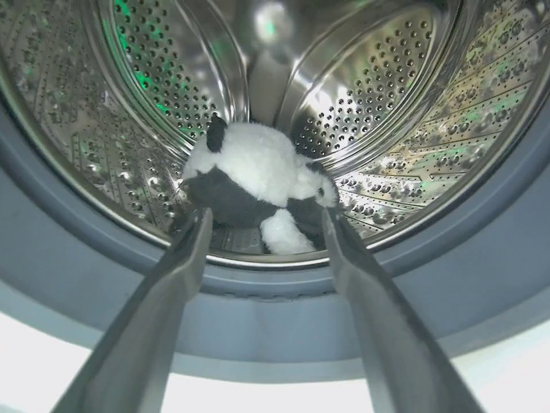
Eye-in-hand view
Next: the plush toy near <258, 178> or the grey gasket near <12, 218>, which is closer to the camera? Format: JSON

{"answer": "grey gasket"}

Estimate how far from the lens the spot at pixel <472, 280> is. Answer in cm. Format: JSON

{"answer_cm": 14.7}

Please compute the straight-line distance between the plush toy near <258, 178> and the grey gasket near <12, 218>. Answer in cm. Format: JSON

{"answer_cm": 22.6}

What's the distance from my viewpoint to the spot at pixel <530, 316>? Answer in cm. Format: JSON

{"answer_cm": 13.1}

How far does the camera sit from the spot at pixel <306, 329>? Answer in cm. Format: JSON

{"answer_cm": 19.0}

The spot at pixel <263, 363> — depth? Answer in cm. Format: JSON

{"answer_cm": 17.9}

